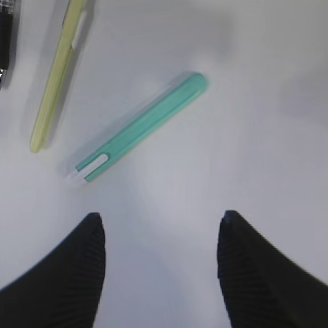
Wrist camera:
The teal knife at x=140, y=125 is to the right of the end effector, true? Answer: No
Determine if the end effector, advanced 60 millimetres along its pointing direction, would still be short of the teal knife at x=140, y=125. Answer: Yes
